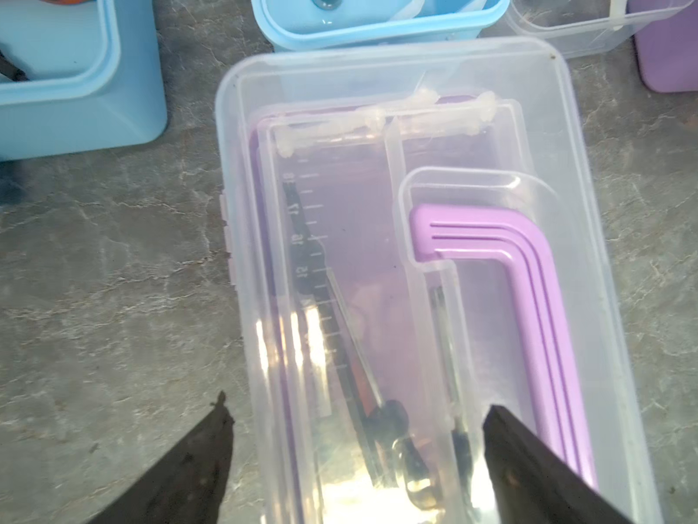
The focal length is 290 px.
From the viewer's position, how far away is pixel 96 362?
203 mm

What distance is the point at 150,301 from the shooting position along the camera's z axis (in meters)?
0.209

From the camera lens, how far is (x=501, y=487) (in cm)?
8.5

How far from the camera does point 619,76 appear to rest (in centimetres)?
27.0

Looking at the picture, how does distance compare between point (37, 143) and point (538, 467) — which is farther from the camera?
point (37, 143)

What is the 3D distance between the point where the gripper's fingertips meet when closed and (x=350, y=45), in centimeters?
18.1

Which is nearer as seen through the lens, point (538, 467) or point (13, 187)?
point (538, 467)

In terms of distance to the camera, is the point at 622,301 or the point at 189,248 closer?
the point at 189,248

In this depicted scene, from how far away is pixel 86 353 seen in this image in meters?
0.202

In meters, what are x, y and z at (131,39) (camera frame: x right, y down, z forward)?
(-0.128, -0.122, 0.171)

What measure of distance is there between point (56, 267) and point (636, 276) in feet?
1.505

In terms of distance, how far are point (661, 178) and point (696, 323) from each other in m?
0.125

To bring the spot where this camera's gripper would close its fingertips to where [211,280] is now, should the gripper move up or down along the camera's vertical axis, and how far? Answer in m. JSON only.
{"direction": "up", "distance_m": 0.037}

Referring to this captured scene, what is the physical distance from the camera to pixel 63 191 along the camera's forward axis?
209mm

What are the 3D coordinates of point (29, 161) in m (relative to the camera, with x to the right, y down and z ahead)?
(-0.228, -0.067, 0.208)

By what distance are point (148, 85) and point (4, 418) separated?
22.6 cm

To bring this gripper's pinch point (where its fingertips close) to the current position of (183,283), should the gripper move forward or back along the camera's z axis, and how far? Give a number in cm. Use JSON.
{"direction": "forward", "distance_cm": 11.7}

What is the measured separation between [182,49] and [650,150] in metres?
0.413

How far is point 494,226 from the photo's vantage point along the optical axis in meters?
0.118

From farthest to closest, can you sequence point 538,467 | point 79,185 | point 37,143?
point 79,185, point 37,143, point 538,467

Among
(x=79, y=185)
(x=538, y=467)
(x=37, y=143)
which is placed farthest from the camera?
(x=79, y=185)

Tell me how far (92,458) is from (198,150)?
21.2 cm

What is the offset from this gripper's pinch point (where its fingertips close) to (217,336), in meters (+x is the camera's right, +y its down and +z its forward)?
(-0.096, 0.001, 0.117)

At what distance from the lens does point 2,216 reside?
0.203 metres

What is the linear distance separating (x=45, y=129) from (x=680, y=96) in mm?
514

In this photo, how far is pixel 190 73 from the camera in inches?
8.88

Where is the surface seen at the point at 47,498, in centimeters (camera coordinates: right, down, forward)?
(-19.8, 14.5, 19.4)
